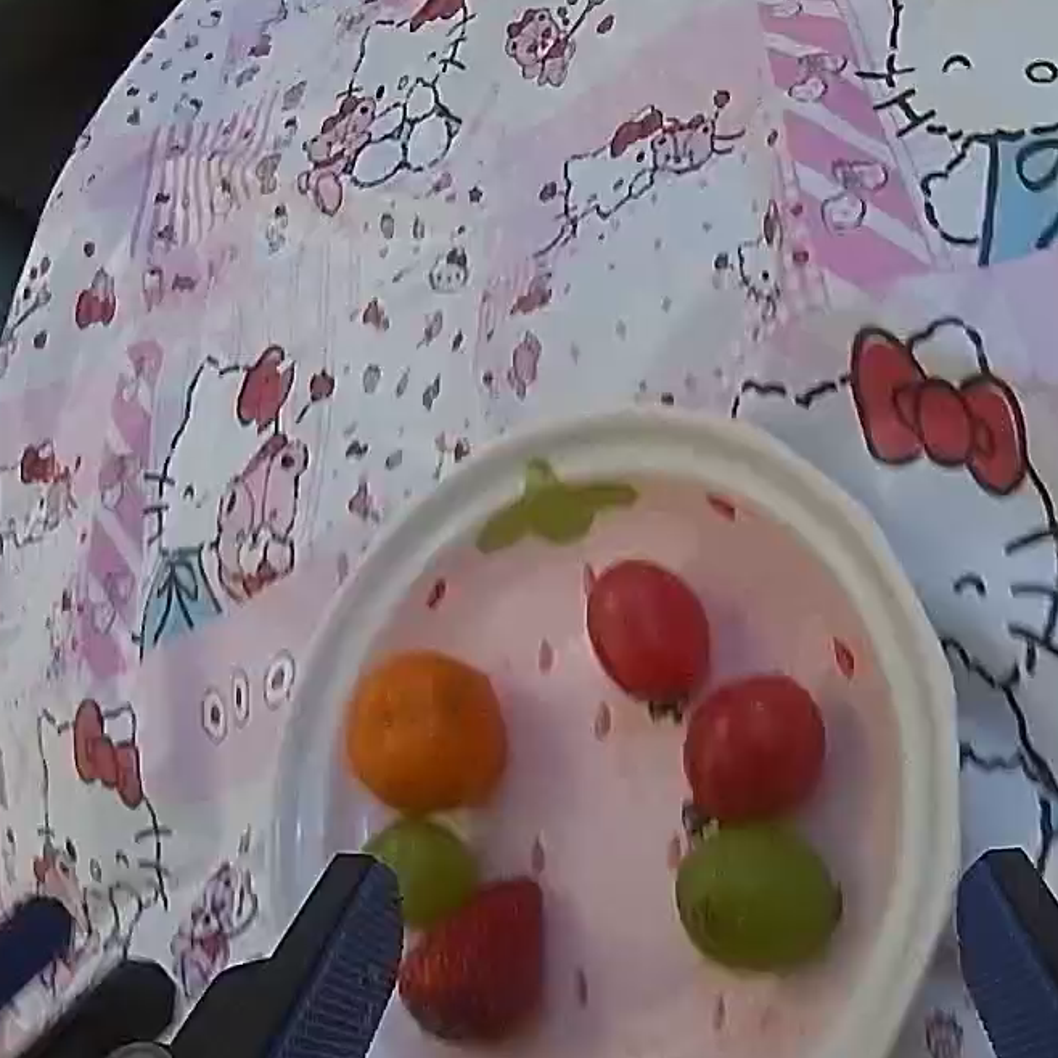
Operator: Does the red tomato located at (759, 737) fit in 0.59 in of space side to side? Return a boolean.
Robot: False
Operator: From where this photo was taken, how far away is the red tomato located at (759, 737)? I need it in inches. Tell me briefly.
Robot: The depth is 8.1 in.
Operator: Give the 3D distance separating the strawberry located at (473, 968) and the red tomato located at (759, 737). I need it in inches. Tell me briefly.
Robot: Straight line: 3.5 in.
